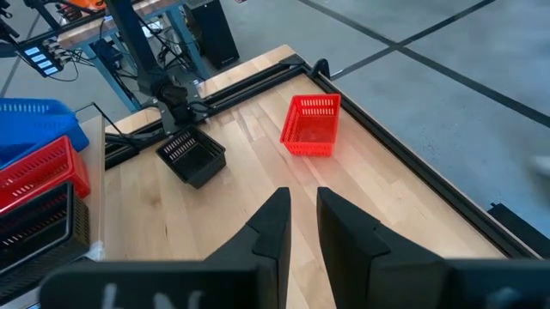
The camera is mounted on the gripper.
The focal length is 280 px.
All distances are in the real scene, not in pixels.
Let me check the distance from pixel x=142, y=227 to pixel x=305, y=51. A rough figure will do. Tell me briefly.
Looks like 210 cm.
Can you tell how far pixel x=142, y=227 is from the camera? A rough figure will do. Answer in a sentence.
It's 58 cm away.
What's the as-the-crow-flies distance from pixel x=159, y=172 to pixel x=429, y=62? A rough figure will do. Tell me briefly.
Approximately 196 cm.
Is pixel x=56, y=144 less than 30 cm out from the lens?
no
What's the additional depth of pixel x=429, y=62 compared with pixel x=159, y=172? A rough figure will do. Tell me briefly.
Around 125 cm, I think.
depth of pixel x=418, y=213
A rough figure will do. Answer in a sentence.
I'd say 48 cm.
How much distance separates the camera from pixel x=305, y=51? A rough figure will do. Tell me briefly.
Depth: 234 cm.
From pixel x=528, y=157, how far is pixel x=418, y=213? A rough figure will do. Tell me briefly.
Looks like 129 cm.
